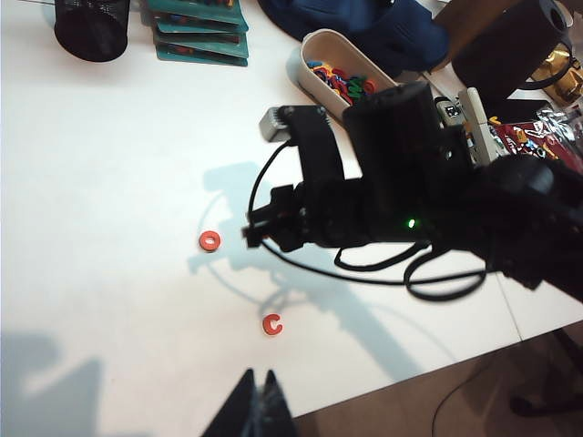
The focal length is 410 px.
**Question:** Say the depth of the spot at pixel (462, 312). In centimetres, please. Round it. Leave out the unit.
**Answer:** 61

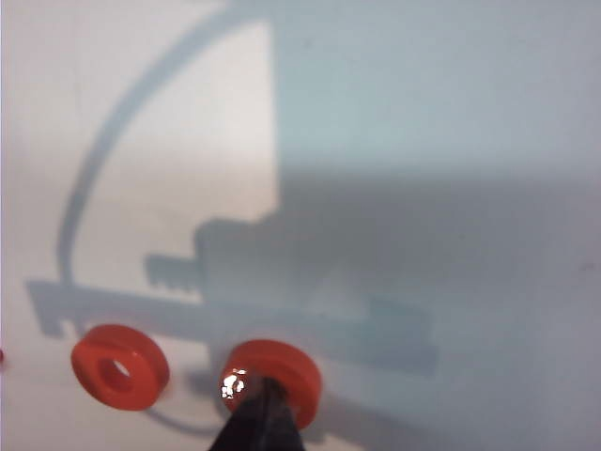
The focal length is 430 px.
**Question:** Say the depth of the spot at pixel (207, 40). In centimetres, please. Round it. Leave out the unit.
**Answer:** 8

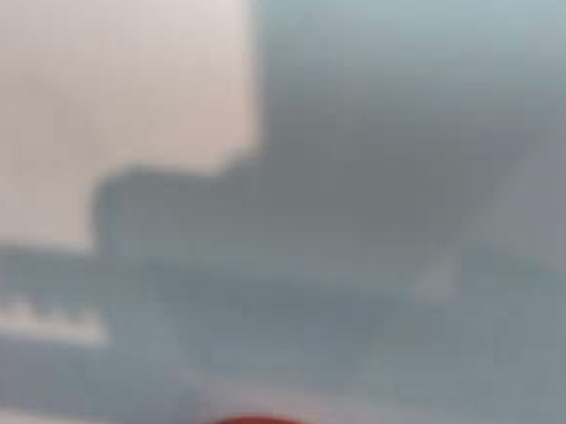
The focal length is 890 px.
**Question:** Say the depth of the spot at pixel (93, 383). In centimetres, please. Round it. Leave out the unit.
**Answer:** 10

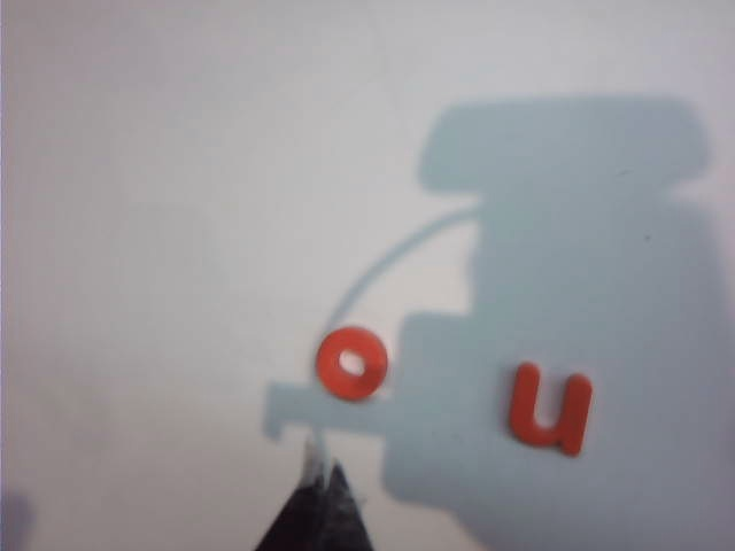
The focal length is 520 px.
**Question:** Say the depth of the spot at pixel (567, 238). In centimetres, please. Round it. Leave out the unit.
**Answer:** 16

